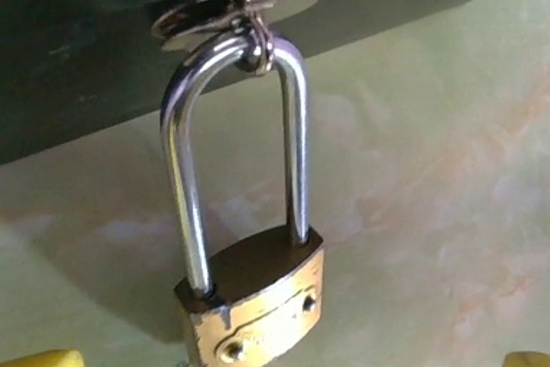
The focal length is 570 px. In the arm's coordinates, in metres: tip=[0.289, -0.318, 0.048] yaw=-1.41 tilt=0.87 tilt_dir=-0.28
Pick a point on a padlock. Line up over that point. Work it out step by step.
Padlock: at (254, 320)
Where the gripper would land: (259, 341)
Offset right in the image ≈ -0.001 m
Offset up in the image ≈ 0.003 m
Image right, in the arm's axes = (cos(yaw), sin(yaw)) = (cos(-1.41), sin(-1.41)) = (0.160, -0.987)
Image up, in the arm's axes = (-sin(yaw), cos(yaw)) = (0.987, 0.160)
Move = offset right * image right + offset up * image up = -0.001 * (0.160, -0.987) + 0.003 * (0.987, 0.160) = (0.003, 0.001) m
Goal = tip + move = (0.289, -0.318) + (0.003, 0.001) = (0.292, -0.317) m
Length of the move = sqrt(0.003^2 + 0.001^2) = 0.003 m
Already lined up (within 0.02 m)? 0.003 < 0.02, so yes
